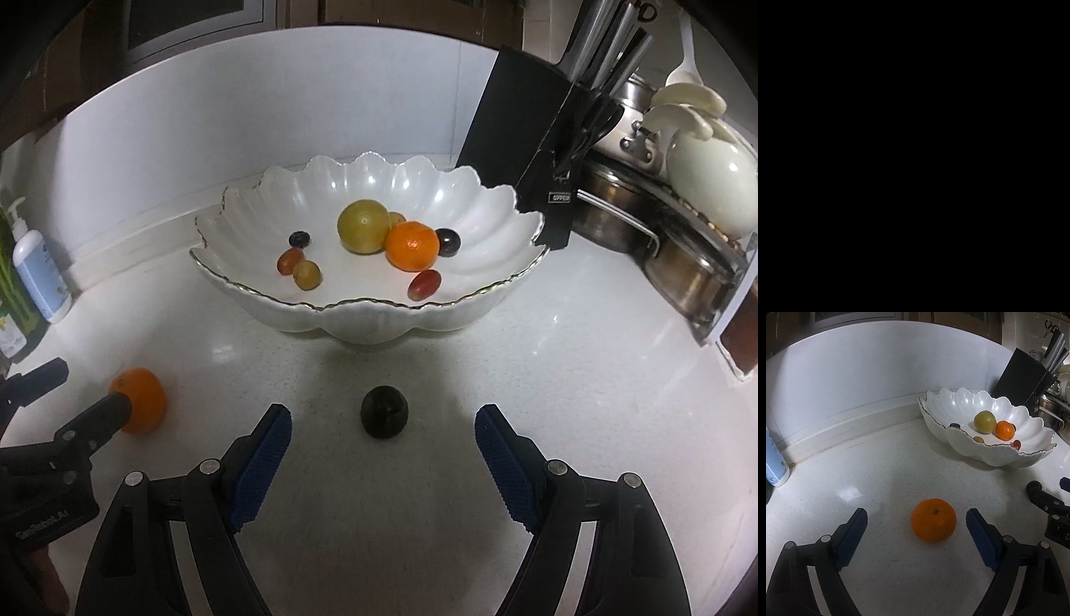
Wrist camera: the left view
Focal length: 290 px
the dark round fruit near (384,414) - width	2.5 cm
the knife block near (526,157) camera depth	23.0 cm
